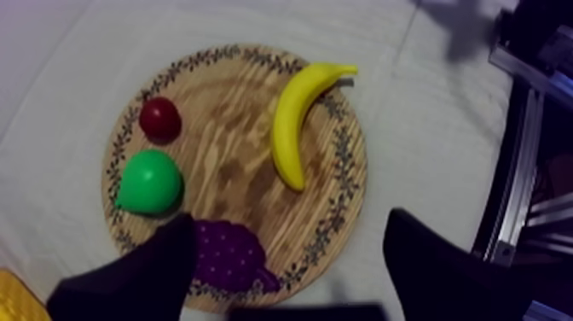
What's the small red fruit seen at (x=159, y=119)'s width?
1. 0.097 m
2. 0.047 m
2
